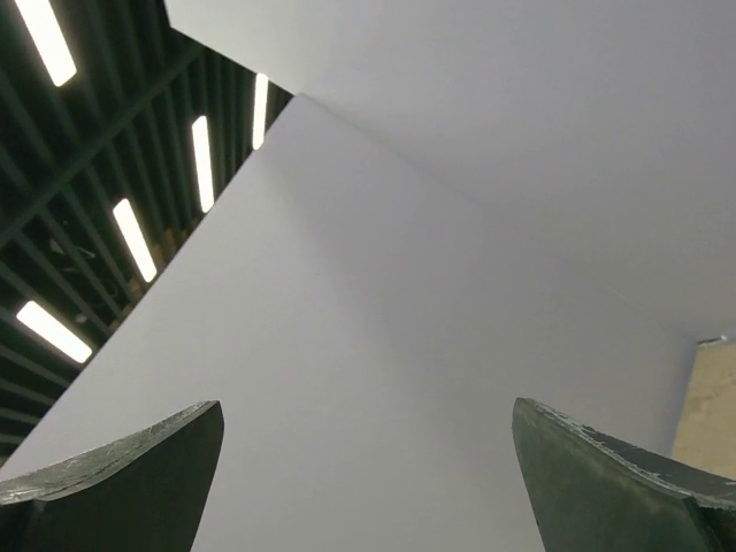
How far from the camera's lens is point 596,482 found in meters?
0.090

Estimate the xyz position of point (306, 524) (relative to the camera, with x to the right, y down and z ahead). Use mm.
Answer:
(-92, 371, 736)

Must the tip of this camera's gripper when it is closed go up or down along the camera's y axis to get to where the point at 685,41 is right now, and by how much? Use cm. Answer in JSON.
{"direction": "up", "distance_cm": 29.1}

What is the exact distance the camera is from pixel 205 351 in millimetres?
788

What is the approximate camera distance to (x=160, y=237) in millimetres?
3176

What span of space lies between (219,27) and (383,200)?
42.8 cm

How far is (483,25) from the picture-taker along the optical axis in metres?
0.640

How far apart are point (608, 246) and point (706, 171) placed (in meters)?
0.233

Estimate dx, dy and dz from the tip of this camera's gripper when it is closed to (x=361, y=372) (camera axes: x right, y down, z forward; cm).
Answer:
(-0.9, 12.1, 67.9)

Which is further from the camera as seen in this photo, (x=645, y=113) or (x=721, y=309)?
(x=721, y=309)

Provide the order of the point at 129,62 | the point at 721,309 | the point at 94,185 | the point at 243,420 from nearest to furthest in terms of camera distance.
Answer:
the point at 243,420
the point at 721,309
the point at 129,62
the point at 94,185

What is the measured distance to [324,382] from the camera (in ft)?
2.653

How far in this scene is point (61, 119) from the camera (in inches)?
85.77

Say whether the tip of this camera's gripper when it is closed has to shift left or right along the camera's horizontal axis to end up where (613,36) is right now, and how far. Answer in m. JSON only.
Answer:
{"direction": "right", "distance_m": 0.283}

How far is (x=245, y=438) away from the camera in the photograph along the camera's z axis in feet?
2.488

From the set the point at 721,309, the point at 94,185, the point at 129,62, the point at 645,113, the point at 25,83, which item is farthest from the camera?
the point at 94,185

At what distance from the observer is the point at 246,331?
810 millimetres

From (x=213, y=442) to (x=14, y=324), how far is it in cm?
289.1

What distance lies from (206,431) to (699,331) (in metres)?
1.044

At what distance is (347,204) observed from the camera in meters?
0.915

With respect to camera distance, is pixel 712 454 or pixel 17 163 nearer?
pixel 712 454

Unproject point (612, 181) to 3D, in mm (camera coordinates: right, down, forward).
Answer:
(365, -141, 740)

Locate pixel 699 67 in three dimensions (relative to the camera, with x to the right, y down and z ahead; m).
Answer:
(0.369, -0.232, 0.549)

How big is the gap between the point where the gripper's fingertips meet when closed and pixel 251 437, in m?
0.674

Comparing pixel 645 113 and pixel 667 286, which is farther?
pixel 667 286

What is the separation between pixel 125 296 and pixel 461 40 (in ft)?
10.013

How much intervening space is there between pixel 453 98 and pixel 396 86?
0.331 feet
